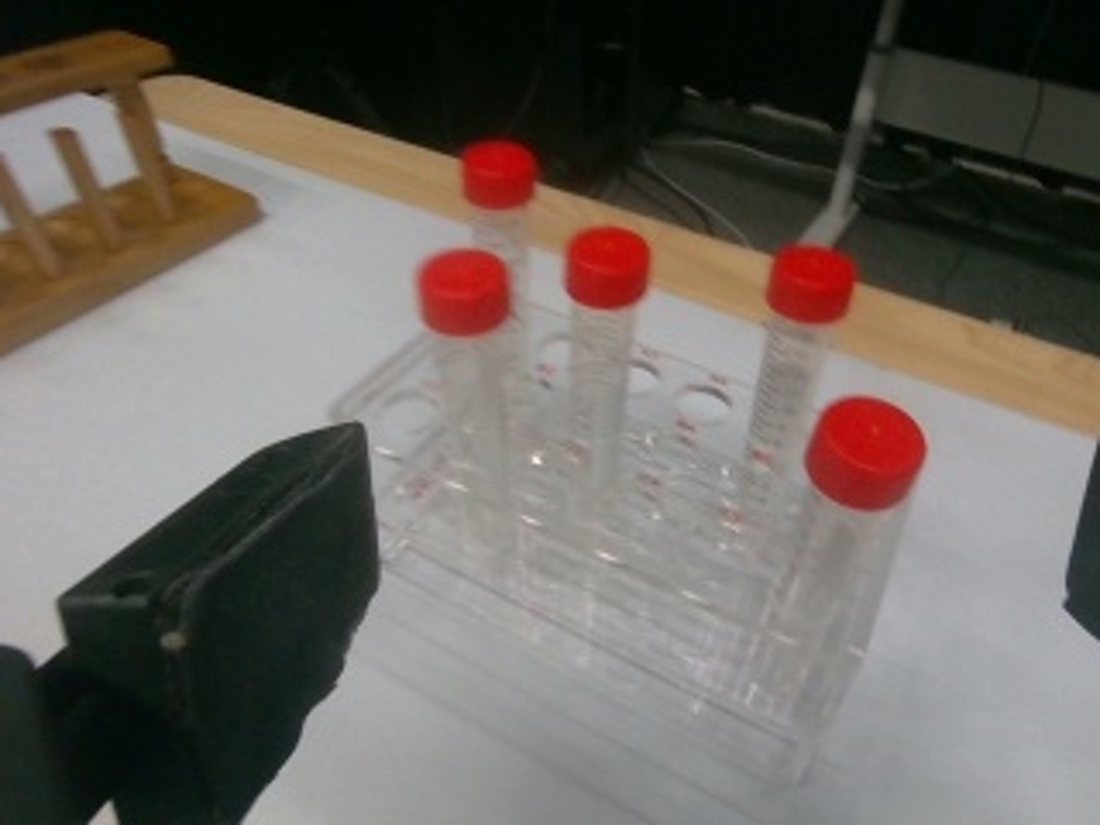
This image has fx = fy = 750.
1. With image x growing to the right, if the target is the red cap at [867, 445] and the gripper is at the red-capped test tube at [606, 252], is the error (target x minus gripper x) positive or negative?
positive
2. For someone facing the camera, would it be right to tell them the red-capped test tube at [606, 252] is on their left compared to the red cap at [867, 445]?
no
